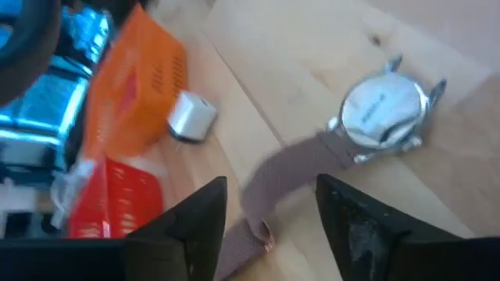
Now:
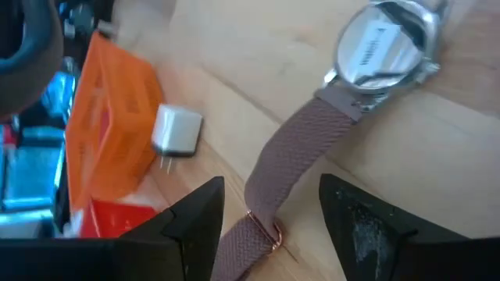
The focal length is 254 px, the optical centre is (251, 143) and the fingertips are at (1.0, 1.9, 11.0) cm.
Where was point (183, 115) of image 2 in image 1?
[200, 108]
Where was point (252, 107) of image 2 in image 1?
[261, 119]
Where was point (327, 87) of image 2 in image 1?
[329, 131]
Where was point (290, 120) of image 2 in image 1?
[291, 148]
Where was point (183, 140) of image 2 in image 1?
[195, 129]
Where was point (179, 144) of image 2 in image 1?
[191, 132]
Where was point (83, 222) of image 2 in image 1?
[94, 172]
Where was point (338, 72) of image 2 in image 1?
[340, 122]
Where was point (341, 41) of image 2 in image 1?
[350, 94]
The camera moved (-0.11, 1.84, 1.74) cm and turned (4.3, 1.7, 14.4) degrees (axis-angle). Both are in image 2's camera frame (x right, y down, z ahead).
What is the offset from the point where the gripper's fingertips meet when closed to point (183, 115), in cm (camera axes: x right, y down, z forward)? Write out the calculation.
In image 1: (200, 108)
Lens distortion: small
With the camera's turn undone = (200, 108) rotated by (-4.3, -1.7, -14.4) degrees = (188, 142)
Parallax in y = 142 - 115 = 27 px
Pixels from centre = 142 - 143 = -1 px
Depth = (focal length · move down - pixels from centre · move ahead) / parallax = (254 · 1.84 - (-1) · 1.74) / 27 = (467.36 - (-1.74)) / 27 = 469.1 / 27 = 17.4 cm
Right of the camera = (x - centre x) · depth / focal length = (183 - 251) · 17.4 / 254 = -4.7 cm
Down from the camera = (y - centre y) · depth / focal length = (115 - 143) · 17.4 / 254 = -1.9 cm
From the fingertips = (right, down, depth) - fingertips = (-4.7, -1.9, 17.4) - (1.0, 1.9, 11.0) = (-5.7, -3.8, 6.4) cm
Between the fingers? no
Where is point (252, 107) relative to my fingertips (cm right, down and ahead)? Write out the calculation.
In image 1: (261, 119)
Lens distortion: small
With the camera's turn undone = (261, 119) rotated by (-4.3, -1.7, -14.4) degrees = (250, 137)
Parallax in y = 137 - 107 = 30 px
Pixels from centre = 137 - 143 = -6 px
Depth = (focal length · move down - pixels from centre · move ahead) / parallax = (254 · 1.84 - (-6) · 1.74) / 30 = (467.36 - (-10.44)) / 30 = 477.8 / 30 = 15.9 cm
Right of the camera = (x - centre x) · depth / focal length = (252 - 251) · 15.9 / 254 = 0.1 cm
Down from the camera = (y - centre y) · depth / focal length = (107 - 143) · 15.9 / 254 = -2.3 cm
From the fingertips = (right, down, depth) - fingertips = (0.1, -2.3, 15.9) - (1.0, 1.9, 11.0) = (-0.9, -4.2, 4.9) cm
Between the fingers? no
